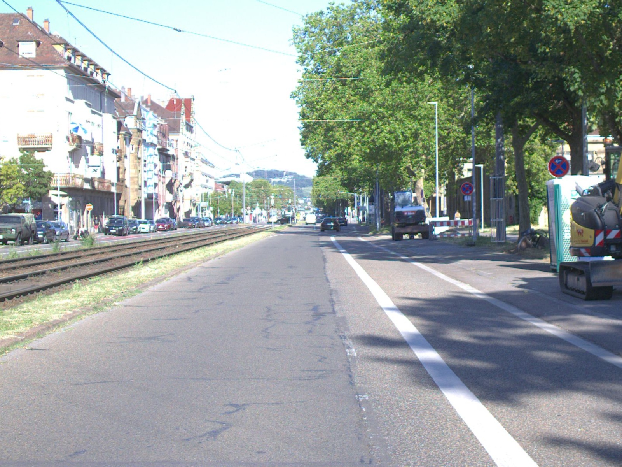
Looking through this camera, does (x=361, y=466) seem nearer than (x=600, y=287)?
Yes

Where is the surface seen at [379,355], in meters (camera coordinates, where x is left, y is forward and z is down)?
(-0.75, 14.67, 1.34)

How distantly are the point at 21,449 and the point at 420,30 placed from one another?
36.2 meters

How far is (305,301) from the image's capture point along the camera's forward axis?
2322 cm

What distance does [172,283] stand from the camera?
1123 inches

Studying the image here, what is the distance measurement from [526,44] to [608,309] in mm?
16796

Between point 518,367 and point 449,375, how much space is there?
3.80 ft

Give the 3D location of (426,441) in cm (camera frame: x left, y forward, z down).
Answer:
(-79, 918, 142)

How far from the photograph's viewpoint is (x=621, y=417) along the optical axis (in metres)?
10.6

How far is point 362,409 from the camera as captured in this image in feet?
34.8

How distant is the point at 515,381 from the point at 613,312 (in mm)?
8268

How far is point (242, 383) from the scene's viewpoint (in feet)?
40.2

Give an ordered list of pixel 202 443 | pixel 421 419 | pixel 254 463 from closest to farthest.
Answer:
1. pixel 254 463
2. pixel 202 443
3. pixel 421 419

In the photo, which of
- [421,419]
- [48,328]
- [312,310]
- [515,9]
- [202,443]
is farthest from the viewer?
[515,9]

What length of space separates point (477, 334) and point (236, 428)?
8386mm

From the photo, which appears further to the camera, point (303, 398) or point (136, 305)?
point (136, 305)

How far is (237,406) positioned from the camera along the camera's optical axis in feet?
35.4

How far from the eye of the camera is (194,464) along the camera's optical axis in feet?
27.1

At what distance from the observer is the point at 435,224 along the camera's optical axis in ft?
256

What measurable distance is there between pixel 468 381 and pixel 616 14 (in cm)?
2309

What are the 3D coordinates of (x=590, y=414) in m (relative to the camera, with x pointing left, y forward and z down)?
(-2.27, 10.82, 1.46)

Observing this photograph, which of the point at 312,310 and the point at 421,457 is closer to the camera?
the point at 421,457

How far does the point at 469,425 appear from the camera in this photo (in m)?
9.87
